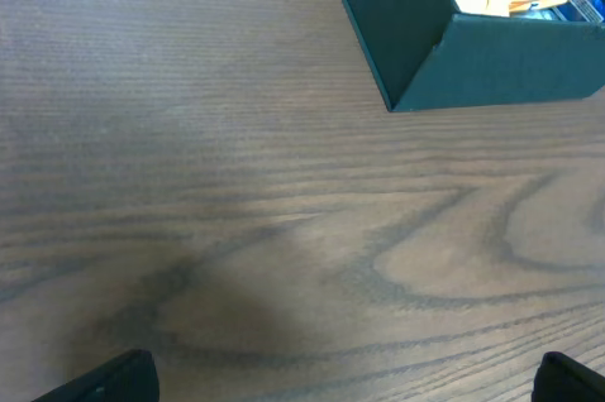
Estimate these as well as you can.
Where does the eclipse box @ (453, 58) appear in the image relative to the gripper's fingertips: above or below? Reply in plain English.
In the image, the eclipse box @ (453, 58) is above the gripper's fingertips.

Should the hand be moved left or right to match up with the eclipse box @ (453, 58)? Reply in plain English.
Relative to the end effector, the eclipse box falls on the right.

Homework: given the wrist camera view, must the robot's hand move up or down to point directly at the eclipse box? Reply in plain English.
In the camera picture, the jaws need to travel toward the eclipse box by going up.

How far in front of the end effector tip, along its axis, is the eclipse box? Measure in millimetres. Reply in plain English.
The axial distance from the jaws to the eclipse box is 189 millimeters.

